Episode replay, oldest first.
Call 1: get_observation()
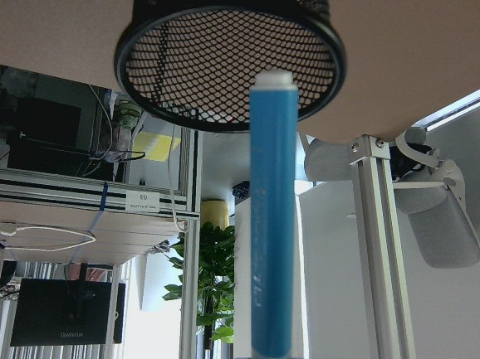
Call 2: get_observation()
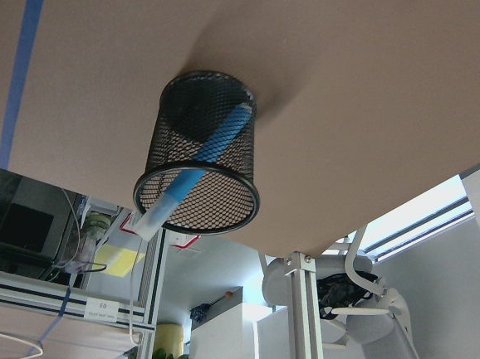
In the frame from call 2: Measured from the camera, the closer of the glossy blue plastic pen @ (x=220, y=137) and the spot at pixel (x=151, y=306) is the glossy blue plastic pen @ (x=220, y=137).
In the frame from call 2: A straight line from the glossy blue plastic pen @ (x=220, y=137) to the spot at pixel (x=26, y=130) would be 20.5 cm long.
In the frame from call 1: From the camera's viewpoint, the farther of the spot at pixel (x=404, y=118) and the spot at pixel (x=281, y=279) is the spot at pixel (x=404, y=118).
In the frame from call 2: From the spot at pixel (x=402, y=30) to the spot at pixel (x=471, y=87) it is 8.7 cm.
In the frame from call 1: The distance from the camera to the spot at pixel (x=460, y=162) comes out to 173.9 cm.
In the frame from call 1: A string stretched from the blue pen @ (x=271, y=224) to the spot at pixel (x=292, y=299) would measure 2.8 cm.
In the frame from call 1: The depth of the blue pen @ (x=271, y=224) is 10.7 cm.
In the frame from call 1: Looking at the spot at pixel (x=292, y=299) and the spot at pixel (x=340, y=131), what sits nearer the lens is the spot at pixel (x=292, y=299).
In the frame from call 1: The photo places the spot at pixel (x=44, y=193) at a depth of 83.5 cm.
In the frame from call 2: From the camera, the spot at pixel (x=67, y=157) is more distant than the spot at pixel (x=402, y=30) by 12.1 cm.
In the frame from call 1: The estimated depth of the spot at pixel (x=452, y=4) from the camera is 24.0 cm.
